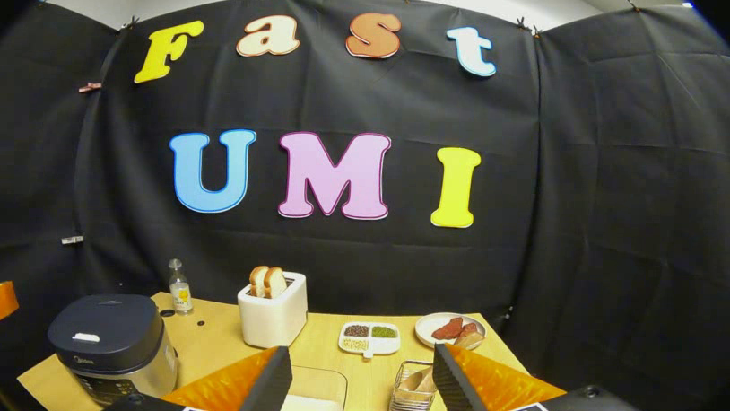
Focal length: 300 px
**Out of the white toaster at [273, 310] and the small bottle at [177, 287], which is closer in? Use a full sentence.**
Measured from the camera, the closer of the white toaster at [273, 310] and the small bottle at [177, 287] is the white toaster.

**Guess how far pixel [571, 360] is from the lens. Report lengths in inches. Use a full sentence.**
Pixel [571, 360] appears at a camera distance of 26.9 inches.

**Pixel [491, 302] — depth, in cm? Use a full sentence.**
The range from the camera to pixel [491, 302] is 101.6 centimetres.

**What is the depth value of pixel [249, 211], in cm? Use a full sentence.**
The camera sees pixel [249, 211] at a depth of 89.9 centimetres.

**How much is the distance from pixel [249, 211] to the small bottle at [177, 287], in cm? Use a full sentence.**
The distance separating pixel [249, 211] and the small bottle at [177, 287] is roughly 36.9 centimetres.

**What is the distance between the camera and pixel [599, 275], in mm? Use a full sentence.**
The z-distance from the camera to pixel [599, 275] is 702 millimetres.

